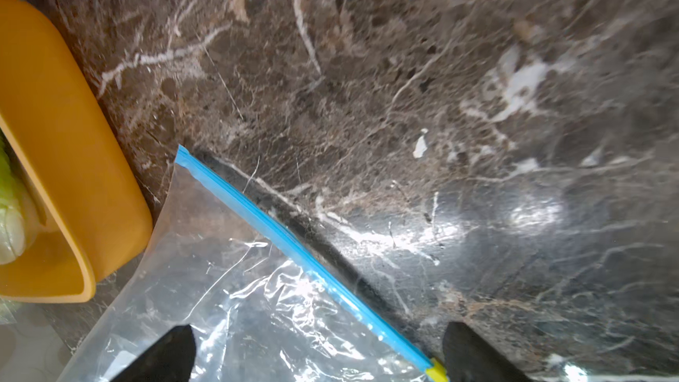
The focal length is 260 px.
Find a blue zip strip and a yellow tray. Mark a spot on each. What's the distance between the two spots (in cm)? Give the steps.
Blue zip strip: at (216, 185), depth: about 20.1 cm
Yellow tray: at (11, 68), depth: about 18.0 cm
Difference in the image plane: about 15.3 cm
Depth difference = 20.1 - 18.0 = 2.1 cm
Straight-line distance = sqrt(difference in the image plane^2 + depth difference^2) = sqrt(15.3^2 + 2.1^2) = 15.4 cm
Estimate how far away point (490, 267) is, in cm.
14.7
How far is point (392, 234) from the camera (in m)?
0.164
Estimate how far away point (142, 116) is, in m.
0.220
